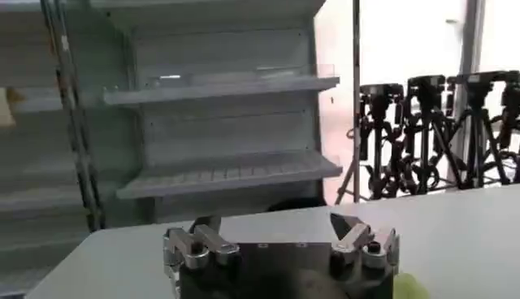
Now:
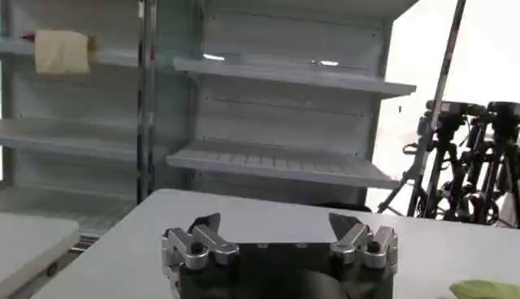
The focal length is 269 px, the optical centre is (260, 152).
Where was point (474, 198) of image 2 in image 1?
[415, 167]
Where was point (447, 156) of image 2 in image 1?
[384, 134]
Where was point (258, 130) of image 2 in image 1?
[209, 144]
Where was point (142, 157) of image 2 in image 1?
[88, 196]
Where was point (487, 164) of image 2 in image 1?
[419, 134]
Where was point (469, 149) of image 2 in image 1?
[398, 125]
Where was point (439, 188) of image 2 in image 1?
[383, 165]
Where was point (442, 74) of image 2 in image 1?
[354, 66]
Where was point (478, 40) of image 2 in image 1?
[393, 23]
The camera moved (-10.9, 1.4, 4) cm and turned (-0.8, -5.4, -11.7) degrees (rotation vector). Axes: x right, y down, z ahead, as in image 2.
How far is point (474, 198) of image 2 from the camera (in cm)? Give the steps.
Match in image 1: (415, 167)
Lens distortion: small
Corrected for the turn = (415, 167) rotated by (0.8, 5.4, 11.7) degrees = (444, 200)
Shift in x = 444 - 474 = -30 px
Pixels from centre = 444 - 260 = 184 px
Depth = (focal length * move right - pixels from centre * move ahead) / shift = (269 * (-10.9) - 184 * 4) / (-30) = (-2932.1 - 736) / (-30) = -3668.1 / (-30) = 122.3 cm
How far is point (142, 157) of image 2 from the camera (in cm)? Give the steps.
Match in image 1: (88, 196)
Lens distortion: small
Corrected for the turn = (88, 196) rotated by (0.8, 5.4, 11.7) degrees = (117, 159)
Shift in x = 117 - 142 = -25 px
Pixels from centre = 117 - 260 = -143 px
Depth = (focal length * move right - pixels from centre * move ahead) / shift = (269 * (-10.9) - (-143) * 4) / (-25) = (-2932.1 - (-572)) / (-25) = -2360.1 / (-25) = 94.4 cm
